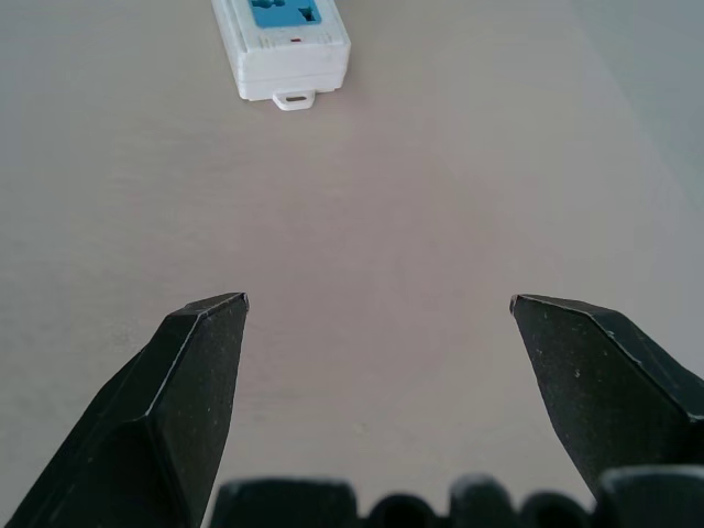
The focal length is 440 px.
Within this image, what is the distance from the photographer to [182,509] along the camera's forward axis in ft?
0.211

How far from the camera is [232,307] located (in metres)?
0.095

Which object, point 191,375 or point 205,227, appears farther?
point 205,227

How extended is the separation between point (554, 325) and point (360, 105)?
0.210 metres

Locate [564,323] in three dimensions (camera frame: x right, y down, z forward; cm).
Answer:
(4.2, 1.2, 8.2)

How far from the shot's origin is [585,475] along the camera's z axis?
7.7 centimetres

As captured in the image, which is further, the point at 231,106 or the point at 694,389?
the point at 231,106

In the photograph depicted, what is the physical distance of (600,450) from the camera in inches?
2.88

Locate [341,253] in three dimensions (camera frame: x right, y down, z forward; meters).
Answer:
(-0.002, -0.005, 0.225)

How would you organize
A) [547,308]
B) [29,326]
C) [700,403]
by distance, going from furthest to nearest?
[29,326]
[547,308]
[700,403]

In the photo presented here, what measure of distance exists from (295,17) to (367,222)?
11.2 centimetres

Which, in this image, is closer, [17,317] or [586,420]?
[586,420]

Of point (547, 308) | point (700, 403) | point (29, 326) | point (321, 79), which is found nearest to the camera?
point (700, 403)

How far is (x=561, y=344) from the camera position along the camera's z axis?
0.274 ft

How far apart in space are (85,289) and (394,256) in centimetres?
14.7

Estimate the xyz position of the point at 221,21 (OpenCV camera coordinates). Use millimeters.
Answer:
(-66, -128, 228)

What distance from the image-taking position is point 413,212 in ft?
0.805

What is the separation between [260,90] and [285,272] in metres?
0.100

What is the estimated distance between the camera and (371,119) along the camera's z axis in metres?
0.261

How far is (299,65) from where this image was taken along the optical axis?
0.224m

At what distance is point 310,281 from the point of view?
0.215m

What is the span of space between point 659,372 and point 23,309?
216 mm

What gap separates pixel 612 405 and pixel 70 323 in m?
0.196
